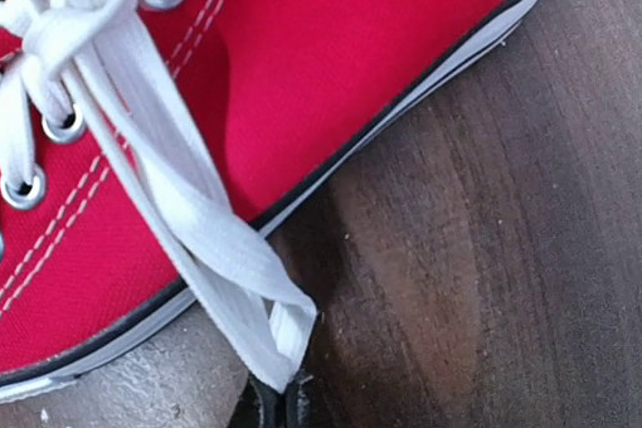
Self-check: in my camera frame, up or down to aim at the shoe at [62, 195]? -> Up.
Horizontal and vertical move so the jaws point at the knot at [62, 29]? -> 3.2cm left; 8.2cm up.
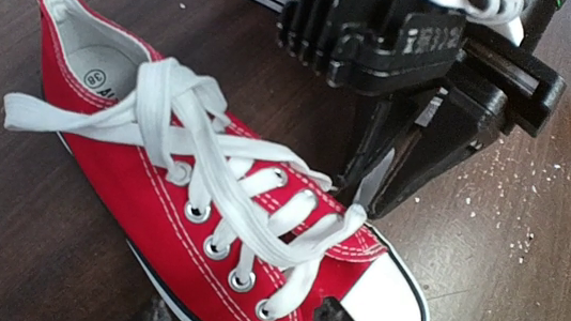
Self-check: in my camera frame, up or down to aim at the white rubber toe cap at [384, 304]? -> Down.
